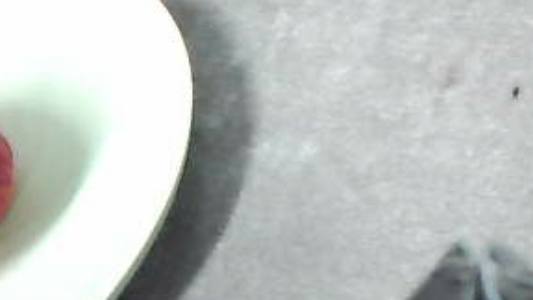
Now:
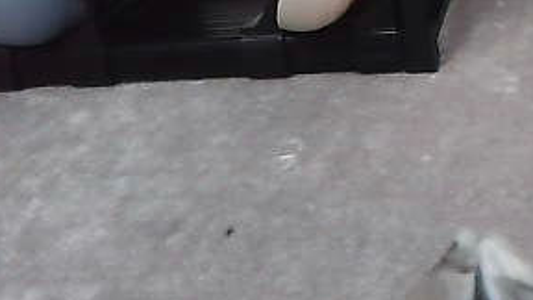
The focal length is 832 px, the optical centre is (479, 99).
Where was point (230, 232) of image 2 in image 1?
[517, 93]
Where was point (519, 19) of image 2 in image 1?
out of view
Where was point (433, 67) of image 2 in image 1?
out of view
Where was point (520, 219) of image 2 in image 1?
out of view
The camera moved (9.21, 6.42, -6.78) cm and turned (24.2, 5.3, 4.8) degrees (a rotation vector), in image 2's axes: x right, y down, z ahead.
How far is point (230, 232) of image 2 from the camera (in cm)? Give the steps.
Match in image 1: (517, 93)
Lens distortion: small
Without the rotation = (517, 93) rotated by (-24.2, -5.3, -4.8) degrees = (454, 465)
Parallax in y = 465 - 232 = 233 px
Pixels from centre = 465 - 99 = 366 px
Depth = (focal length · move down - pixels from centre · move ahead) / parallax = (832 · 6.42 - 366 · (-6.78)) / 233 = (5341.44 - (-2481.48)) / 233 = 7822.92 / 233 = 33.6 cm
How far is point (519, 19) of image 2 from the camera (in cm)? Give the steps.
Match in image 1: out of view, so can't triangulate
Depth ≈ 45.4 cm
